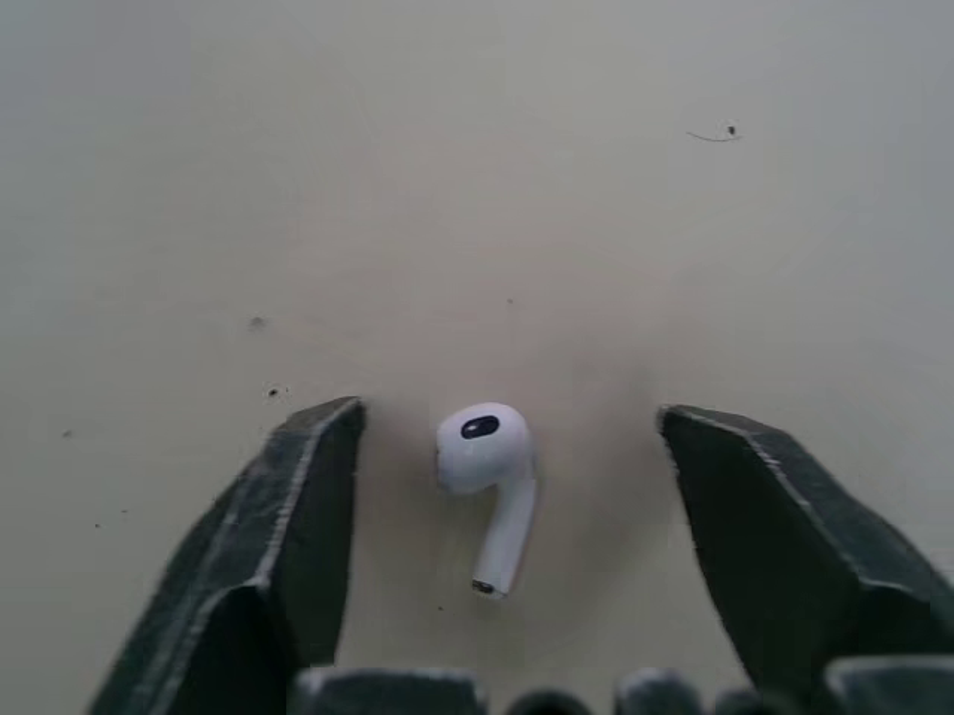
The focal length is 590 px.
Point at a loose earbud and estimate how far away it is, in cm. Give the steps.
Pixel: (486, 461)
Endpoints: (482, 404), (495, 596)
Span in pixels = √((495 - 482)² + (596 - 404)²) = 192 px
True span ≈ 3.4 cm
Depth = focal length · true span / span in pixels = 590 · 3.4 / 192 = 10.4 cm
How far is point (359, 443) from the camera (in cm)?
10.4
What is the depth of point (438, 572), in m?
0.107
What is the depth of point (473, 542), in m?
0.108
